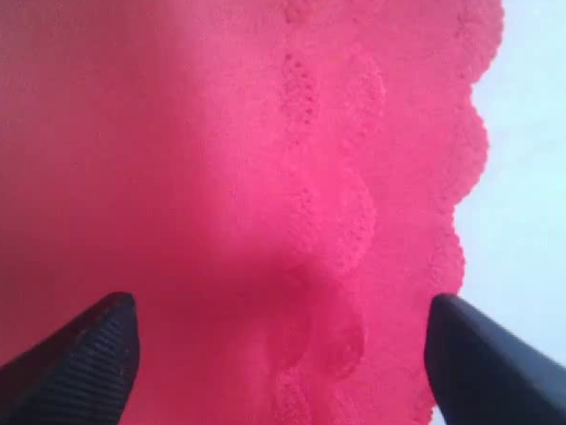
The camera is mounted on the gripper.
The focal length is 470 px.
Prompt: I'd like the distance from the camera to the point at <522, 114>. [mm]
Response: Around 137 millimetres.

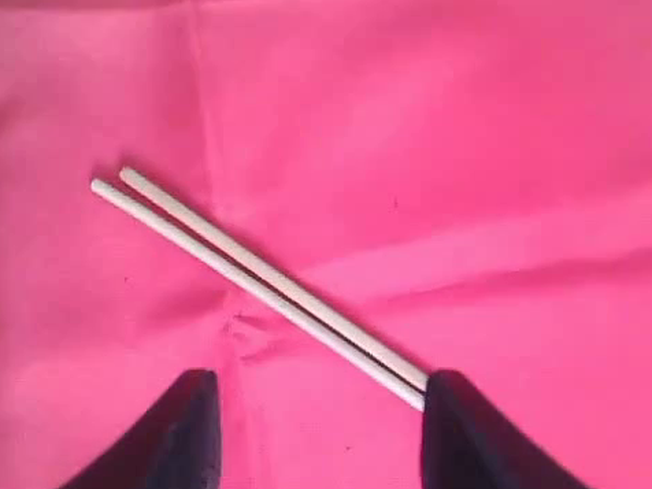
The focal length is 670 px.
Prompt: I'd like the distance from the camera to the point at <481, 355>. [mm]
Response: Around 313 millimetres.

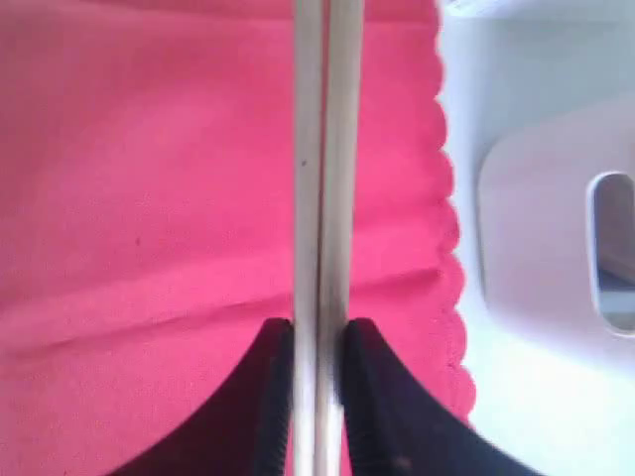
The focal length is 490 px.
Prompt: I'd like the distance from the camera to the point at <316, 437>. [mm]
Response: Around 115 millimetres.

